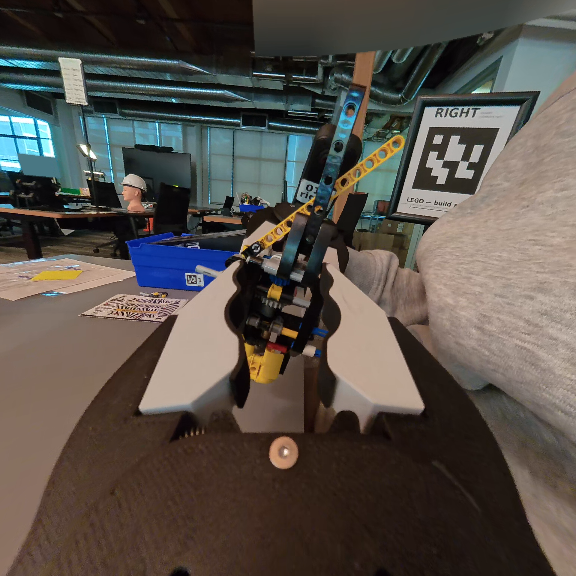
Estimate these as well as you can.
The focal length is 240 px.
Q1. Report the depth value at the surface at (172, 390). Answer in mm.
A1. around 66 mm

Q2. How much is the distance from the surface at (172, 390) to the surface at (113, 257), in mm?
A2. around 4137 mm

Q3. Work out how far the surface at (468, 534) is from the camera's viewpoint. Answer in mm.
A3. around 40 mm

Q4. how far apart the surface at (468, 534) and the surface at (347, 127)
Answer in mm.
A4. around 144 mm

Q5. what depth is the surface at (216, 54) at
Answer in mm.
A5. around 3921 mm

Q6. What's the camera's distance to the surface at (19, 194), in mm?
A6. around 1864 mm

Q7. Could you check which is nearer to the camera, the surface at (340, 397) or the surface at (347, 127)?
A7. the surface at (340, 397)

Q8. Camera distance of the surface at (113, 257), in mm?
A8. around 3391 mm

